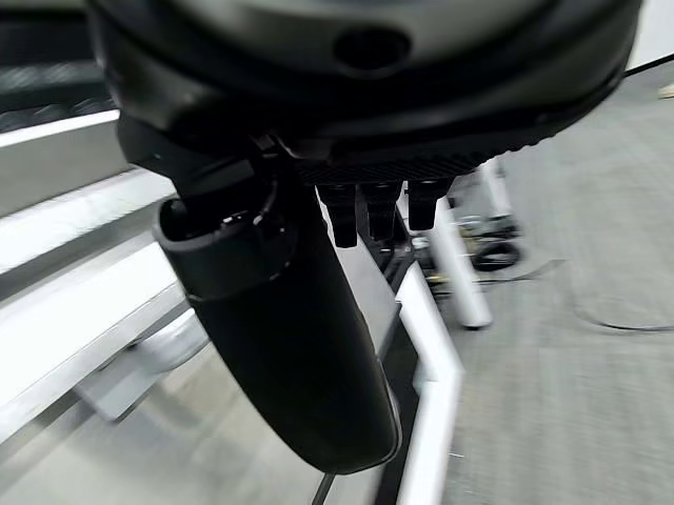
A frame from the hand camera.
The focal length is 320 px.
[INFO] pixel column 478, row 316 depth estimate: 800mm
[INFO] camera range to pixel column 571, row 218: 1026mm
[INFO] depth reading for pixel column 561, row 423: 554mm
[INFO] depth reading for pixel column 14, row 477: 177mm
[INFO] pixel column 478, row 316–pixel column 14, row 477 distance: 828mm
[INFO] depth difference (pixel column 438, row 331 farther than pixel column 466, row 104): 625mm
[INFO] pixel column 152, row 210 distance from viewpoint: 249mm
